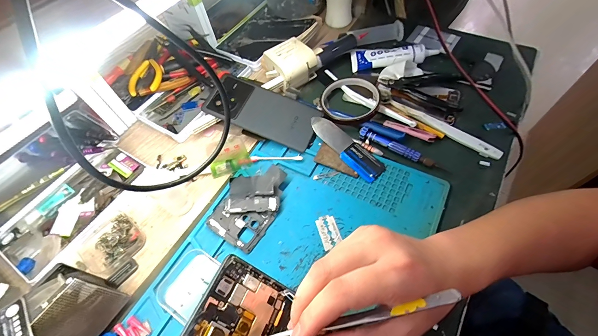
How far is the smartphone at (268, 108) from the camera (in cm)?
40.1
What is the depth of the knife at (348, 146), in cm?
37.7
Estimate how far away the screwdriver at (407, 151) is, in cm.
36.8
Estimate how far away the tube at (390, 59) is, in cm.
45.4
